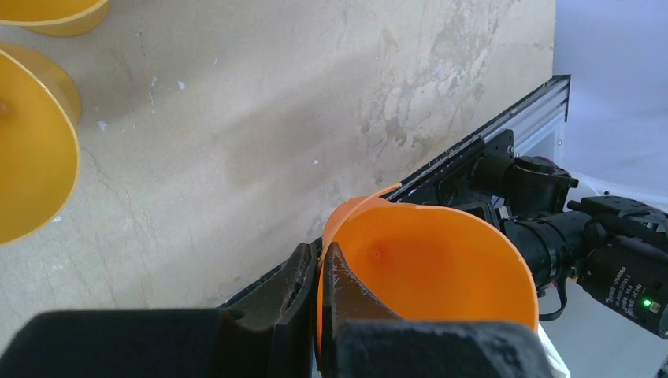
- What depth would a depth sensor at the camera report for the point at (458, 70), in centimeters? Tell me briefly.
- Approximately 49.3 centimeters.
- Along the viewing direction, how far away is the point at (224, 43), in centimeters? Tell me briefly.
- The point at (224, 43) sits about 30.6 centimeters away.
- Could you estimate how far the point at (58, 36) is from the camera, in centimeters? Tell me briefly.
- Around 24.3 centimeters.
